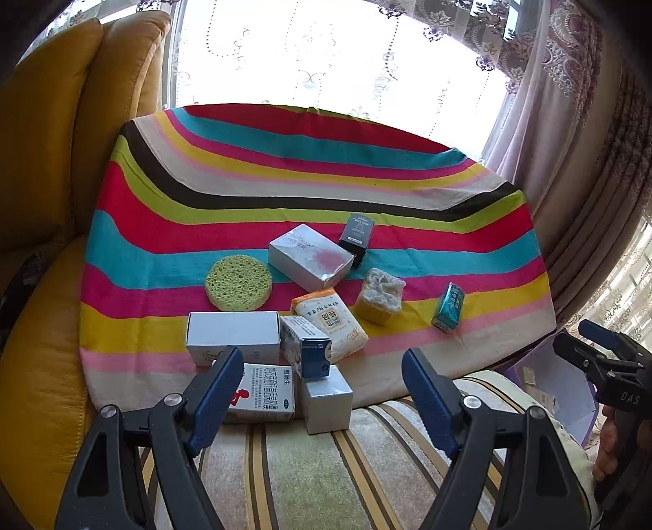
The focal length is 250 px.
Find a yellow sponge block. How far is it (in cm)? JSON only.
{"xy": [379, 296], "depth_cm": 28.0}
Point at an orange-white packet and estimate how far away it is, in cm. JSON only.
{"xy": [330, 322], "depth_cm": 24.5}
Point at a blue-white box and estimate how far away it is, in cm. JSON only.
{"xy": [306, 347], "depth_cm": 17.6}
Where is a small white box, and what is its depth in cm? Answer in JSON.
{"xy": [326, 398], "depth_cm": 16.6}
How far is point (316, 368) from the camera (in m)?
0.181
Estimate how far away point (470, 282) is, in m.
0.389
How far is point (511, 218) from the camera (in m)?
0.471
